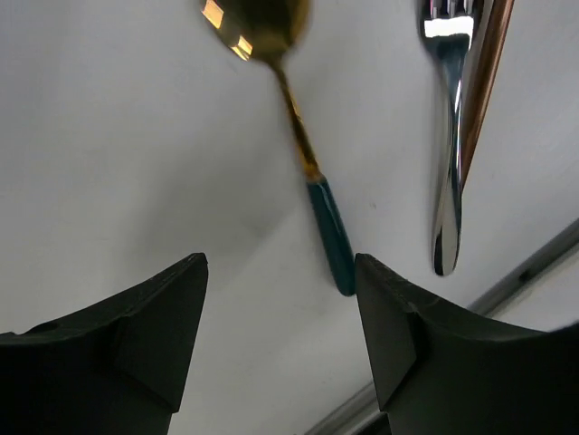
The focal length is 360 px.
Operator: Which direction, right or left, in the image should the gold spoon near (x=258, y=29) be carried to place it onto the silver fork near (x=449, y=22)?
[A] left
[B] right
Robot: B
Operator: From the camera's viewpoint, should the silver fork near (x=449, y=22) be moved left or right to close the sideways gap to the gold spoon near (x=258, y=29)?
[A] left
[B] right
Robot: A
